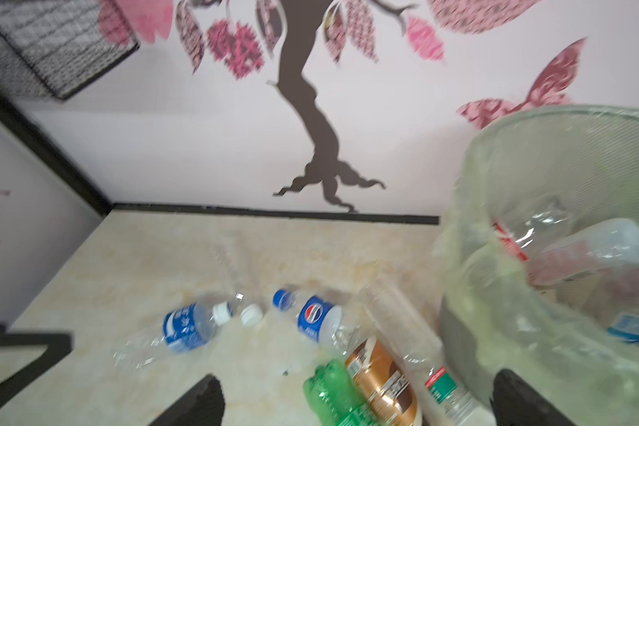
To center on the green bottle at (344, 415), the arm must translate left.
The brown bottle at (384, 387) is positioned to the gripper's right.
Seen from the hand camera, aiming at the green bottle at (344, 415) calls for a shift down.
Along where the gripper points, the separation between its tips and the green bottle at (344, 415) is 14.2 centimeters.
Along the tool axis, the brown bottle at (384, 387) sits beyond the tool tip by 16.6 centimeters.
